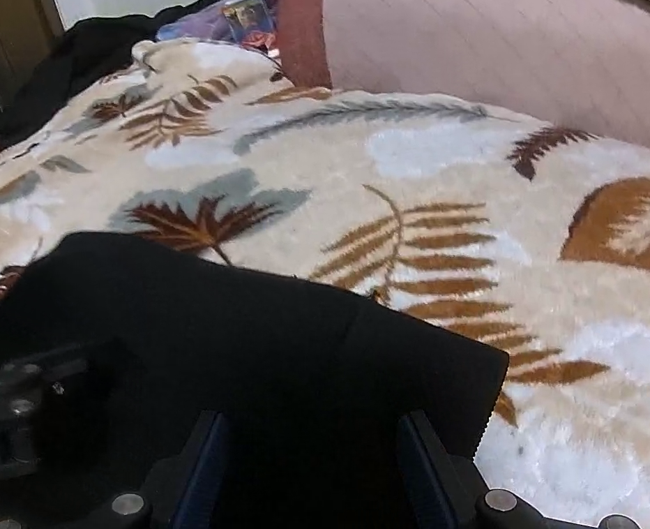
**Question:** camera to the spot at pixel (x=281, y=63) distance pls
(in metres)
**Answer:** 0.536 meters.

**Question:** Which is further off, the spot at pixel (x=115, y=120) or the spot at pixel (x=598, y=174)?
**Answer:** the spot at pixel (x=115, y=120)

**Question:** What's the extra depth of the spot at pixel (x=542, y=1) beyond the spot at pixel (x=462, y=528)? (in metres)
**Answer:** That's about 0.269 meters.

